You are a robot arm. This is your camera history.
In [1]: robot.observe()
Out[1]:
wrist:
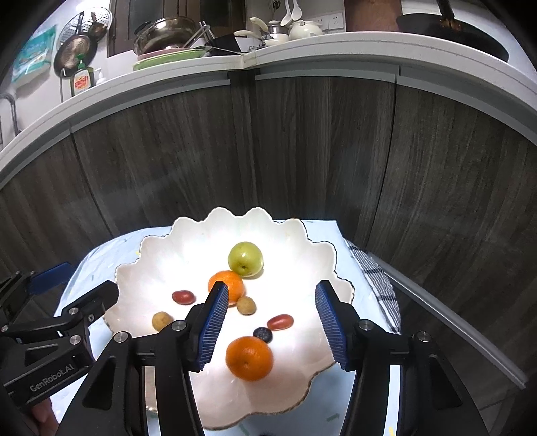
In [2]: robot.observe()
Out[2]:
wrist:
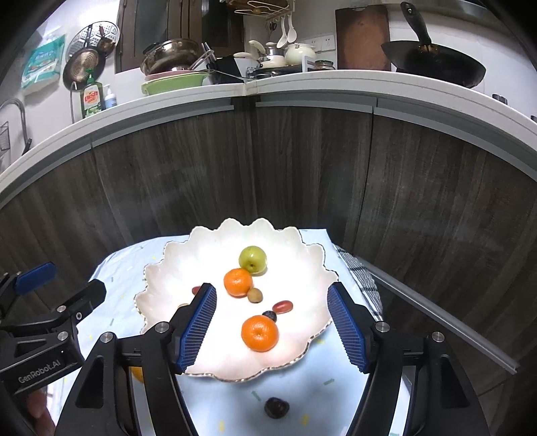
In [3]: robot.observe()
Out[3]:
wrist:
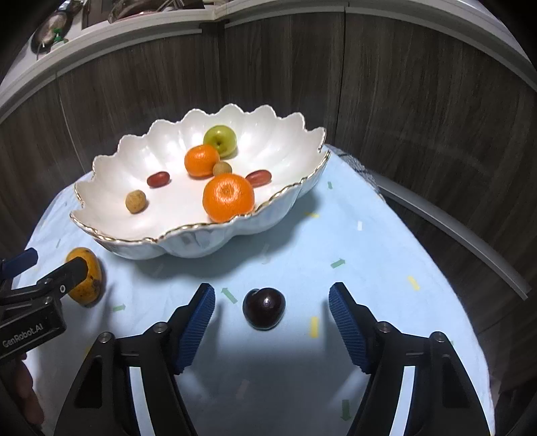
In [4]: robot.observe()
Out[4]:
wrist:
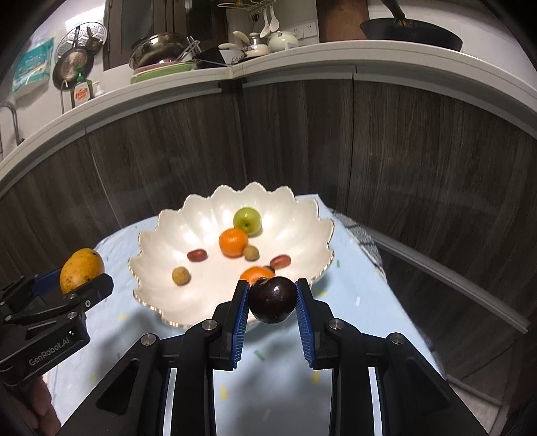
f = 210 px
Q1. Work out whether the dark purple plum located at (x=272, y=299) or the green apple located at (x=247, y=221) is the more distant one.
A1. the green apple

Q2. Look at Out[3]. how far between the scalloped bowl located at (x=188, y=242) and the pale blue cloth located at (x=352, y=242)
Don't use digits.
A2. fourteen centimetres

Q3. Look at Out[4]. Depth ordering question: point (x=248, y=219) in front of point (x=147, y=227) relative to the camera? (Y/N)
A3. Y

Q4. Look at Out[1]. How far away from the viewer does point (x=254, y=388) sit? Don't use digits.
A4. sixteen centimetres

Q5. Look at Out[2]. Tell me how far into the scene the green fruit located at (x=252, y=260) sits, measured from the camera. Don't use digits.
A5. thirty-three centimetres

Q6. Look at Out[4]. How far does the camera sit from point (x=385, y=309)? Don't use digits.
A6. twenty-one centimetres

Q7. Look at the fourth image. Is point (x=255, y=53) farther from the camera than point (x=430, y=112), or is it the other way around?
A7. point (x=255, y=53)

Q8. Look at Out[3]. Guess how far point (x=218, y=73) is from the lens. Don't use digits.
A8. forty-six centimetres

